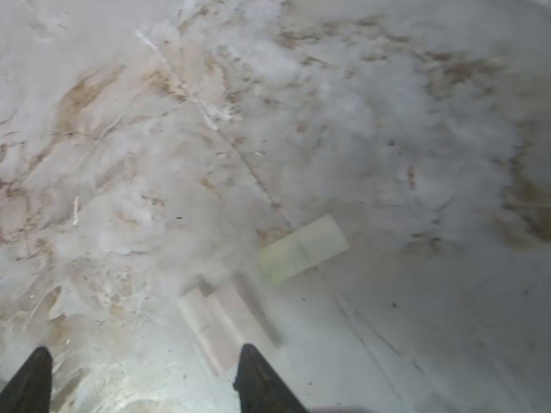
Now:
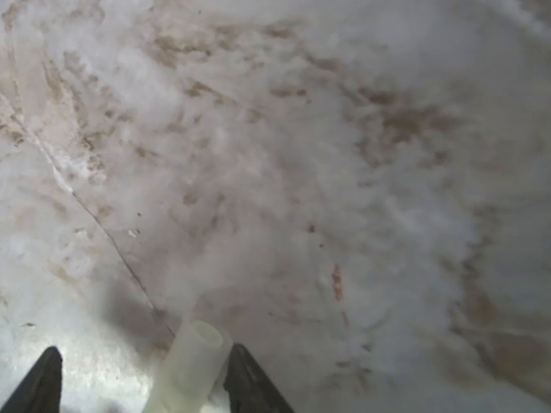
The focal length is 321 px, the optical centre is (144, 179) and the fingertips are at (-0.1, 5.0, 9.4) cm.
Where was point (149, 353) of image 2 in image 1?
[267, 234]
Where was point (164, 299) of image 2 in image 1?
[280, 196]
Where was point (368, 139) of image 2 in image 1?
[433, 82]
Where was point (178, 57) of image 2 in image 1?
[297, 43]
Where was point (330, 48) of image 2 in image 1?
[404, 29]
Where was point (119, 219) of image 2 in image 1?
[249, 145]
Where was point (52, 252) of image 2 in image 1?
[199, 169]
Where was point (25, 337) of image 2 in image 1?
[175, 227]
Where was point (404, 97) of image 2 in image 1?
[458, 55]
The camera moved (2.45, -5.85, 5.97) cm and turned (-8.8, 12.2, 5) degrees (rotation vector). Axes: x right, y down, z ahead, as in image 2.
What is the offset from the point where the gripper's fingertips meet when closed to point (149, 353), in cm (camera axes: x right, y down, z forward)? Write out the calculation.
In image 1: (267, 234)
Lens distortion: small
With the camera's turn undone = (267, 234) rotated by (8.8, -12.2, -5) degrees = (194, 175)
Disparity in y = 175 - 353 = -178 px
Pixels from centre = 175 - 179 = -4 px
Depth = (focal length × move down - pixels from centre × move ahead) / disparity = (321 × (-5.85) - (-4) × 5.97) / (-178) = (-1877.85 - (-23.88)) / (-178) = -1853.97 / (-178) = 10.4 cm
Right of the camera ≈ 0.2 cm
Down from the camera ≈ 5.3 cm
Offset = (right, down, depth) - fingertips = (0.2, 5.3, 10.4) - (-0.1, 5.0, 9.4) = (0.3, 0.3, 1.0) cm
Between the fingers? maybe
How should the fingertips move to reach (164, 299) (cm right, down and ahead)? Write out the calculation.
In image 1: (280, 196)
Lens distortion: small
With the camera's turn undone = (280, 196) rotated by (8.8, -12.2, -5) degrees = (204, 139)
Disparity in y = 139 - 299 = -160 px
Pixels from centre = 139 - 179 = -40 px
Depth = (focal length × move down - pixels from centre × move ahead) / disparity = (321 × (-5.85) - (-40) × 5.97) / (-160) = (-1877.85 - (-238.8)) / (-160) = -1639.05 / (-160) = 10.2 cm
Right of the camera ≈ 0.6 cm
Down from the camera ≈ 3.6 cm
Offset = (right, down, depth) - fingertips = (0.6, 3.6, 10.2) - (-0.1, 5.0, 9.4) = (0.7, -1.4, 0.8) cm
Between the fingers? maybe
